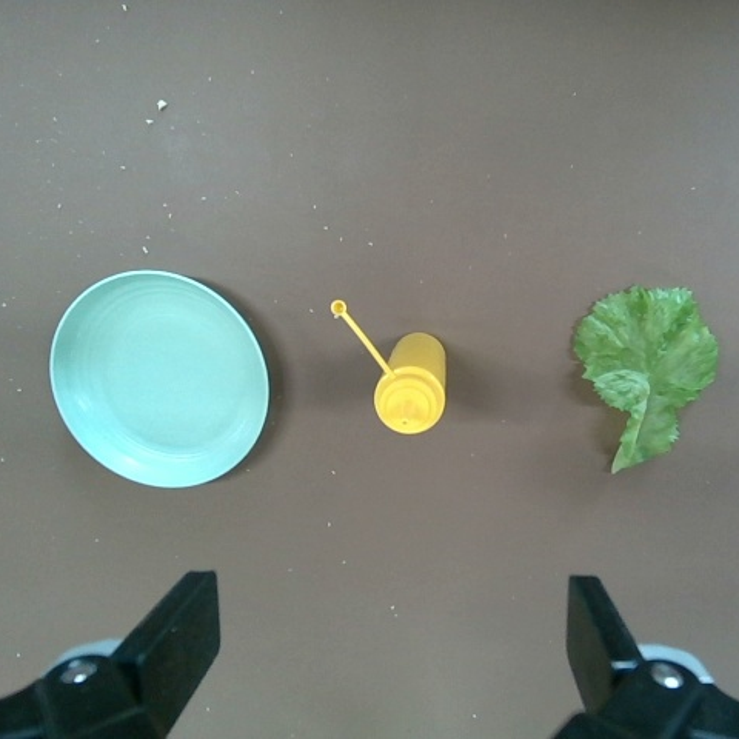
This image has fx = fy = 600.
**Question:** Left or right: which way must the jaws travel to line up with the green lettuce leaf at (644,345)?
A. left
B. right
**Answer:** B. right

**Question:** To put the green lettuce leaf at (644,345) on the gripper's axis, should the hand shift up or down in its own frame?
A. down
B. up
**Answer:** B. up

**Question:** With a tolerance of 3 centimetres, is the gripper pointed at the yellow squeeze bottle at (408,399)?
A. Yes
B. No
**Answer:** A. Yes

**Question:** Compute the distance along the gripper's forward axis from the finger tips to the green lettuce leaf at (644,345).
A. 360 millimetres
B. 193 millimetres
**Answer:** A. 360 millimetres

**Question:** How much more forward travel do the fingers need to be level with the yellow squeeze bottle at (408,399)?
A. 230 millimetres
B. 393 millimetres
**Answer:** A. 230 millimetres

